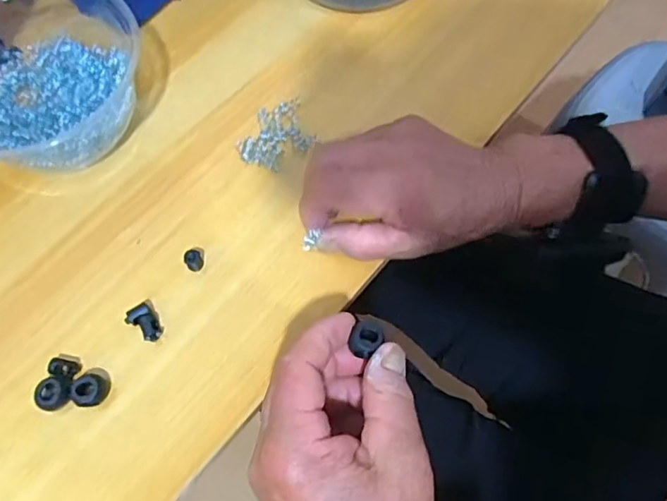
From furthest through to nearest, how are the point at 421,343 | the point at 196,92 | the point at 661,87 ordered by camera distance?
the point at 661,87 > the point at 421,343 > the point at 196,92

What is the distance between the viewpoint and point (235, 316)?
318 mm

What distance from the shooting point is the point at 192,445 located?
290 millimetres

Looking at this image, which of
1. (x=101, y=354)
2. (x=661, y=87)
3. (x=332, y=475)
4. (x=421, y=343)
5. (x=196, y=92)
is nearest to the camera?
(x=332, y=475)

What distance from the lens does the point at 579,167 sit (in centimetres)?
30.1

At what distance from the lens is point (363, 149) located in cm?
30.0

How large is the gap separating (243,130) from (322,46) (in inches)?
3.69

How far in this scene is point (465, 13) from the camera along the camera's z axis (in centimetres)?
41.6

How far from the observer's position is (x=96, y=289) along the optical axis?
1.045 ft

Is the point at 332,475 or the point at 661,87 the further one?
the point at 661,87

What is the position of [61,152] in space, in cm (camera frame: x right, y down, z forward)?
(-16.8, -6.1, 33.3)

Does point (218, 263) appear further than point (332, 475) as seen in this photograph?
Yes

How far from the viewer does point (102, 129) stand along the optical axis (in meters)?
0.341

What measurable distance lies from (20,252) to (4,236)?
1.6 cm

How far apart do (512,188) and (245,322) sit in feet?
0.560

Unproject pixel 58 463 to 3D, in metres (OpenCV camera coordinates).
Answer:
(-0.143, 0.110, 0.280)

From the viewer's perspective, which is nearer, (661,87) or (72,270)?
(72,270)

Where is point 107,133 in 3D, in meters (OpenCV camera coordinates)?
(-0.143, -0.074, 0.342)

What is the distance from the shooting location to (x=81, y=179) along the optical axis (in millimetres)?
351

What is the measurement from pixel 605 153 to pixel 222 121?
24.1 cm

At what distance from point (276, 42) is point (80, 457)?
1.000 feet

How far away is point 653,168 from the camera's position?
11.79 inches

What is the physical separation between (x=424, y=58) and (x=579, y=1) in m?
0.136
